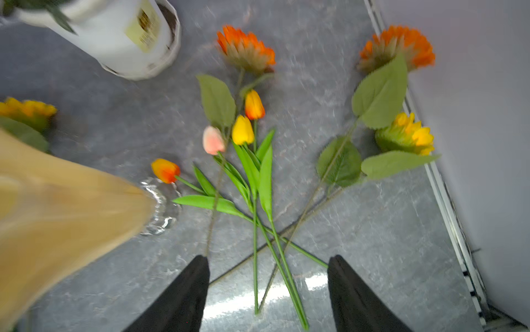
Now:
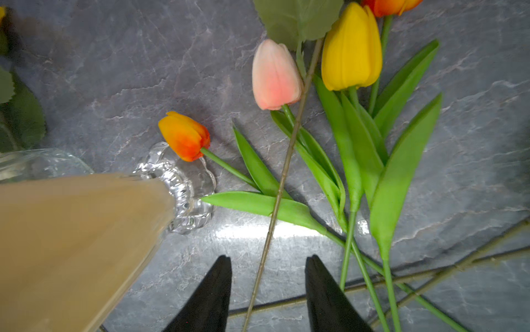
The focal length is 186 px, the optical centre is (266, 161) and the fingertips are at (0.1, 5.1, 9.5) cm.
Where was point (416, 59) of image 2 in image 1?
[268, 133]
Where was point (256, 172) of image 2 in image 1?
[205, 185]
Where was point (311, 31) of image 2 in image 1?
[227, 123]
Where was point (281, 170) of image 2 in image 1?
[219, 185]
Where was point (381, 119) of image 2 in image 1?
[258, 155]
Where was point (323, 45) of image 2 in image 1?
[231, 128]
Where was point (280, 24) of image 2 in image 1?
[215, 120]
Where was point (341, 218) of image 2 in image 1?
[250, 205]
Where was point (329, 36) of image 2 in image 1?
[233, 126]
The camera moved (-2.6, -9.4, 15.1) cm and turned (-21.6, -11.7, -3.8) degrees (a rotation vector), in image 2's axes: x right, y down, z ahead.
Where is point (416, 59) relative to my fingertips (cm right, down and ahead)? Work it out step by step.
In image 1: (268, 133)
Lens distortion: small
Without the rotation = (268, 133) rotated by (21.6, 11.7, 3.8) degrees = (315, 52)
Shift in x = 315 - 416 = -101 px
Pixels from centre = 315 - 266 = 49 px
Depth = (focal length * move right - pixels from centre * move ahead) / shift = (186 * (-2.6) - 49 * 15.1) / (-101) = (-483.6 - 739.9) / (-101) = -1223.5 / (-101) = 12.1 cm
Right of the camera ≈ 9.8 cm
Down from the camera ≈ -6.2 cm
Offset = (right, down, depth) - fingertips = (9.8, -6.2, 12.1) - (0.1, 5.1, 9.5) = (9.7, -11.3, 2.6) cm
Is that point where the fingertips would close? no
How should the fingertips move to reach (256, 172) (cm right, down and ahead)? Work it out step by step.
In image 1: (205, 185)
Lens distortion: small
Without the rotation = (205, 185) rotated by (21.6, 11.7, 3.8) degrees = (245, 111)
Shift in y = 111 - 172 = -61 px
Pixels from centre = 111 - 161 = -50 px
Depth = (focal length * move down - pixels from centre * move ahead) / shift = (186 * (-9.4) - (-50) * 15.1) / (-61) = (-1748.4 - (-755)) / (-61) = -993.4 / (-61) = 16.3 cm
Right of the camera = (x - centre x) * depth / focal length = (256 - 266) * 16.3 / 186 = -0.9 cm
Down from the camera = (y - centre y) * depth / focal length = (172 - 161) * 16.3 / 186 = 1.0 cm
Offset = (right, down, depth) - fingertips = (-0.9, 1.0, 16.3) - (0.1, 5.1, 9.5) = (-1.0, -4.1, 6.8) cm
Is that point where the fingertips would close? no
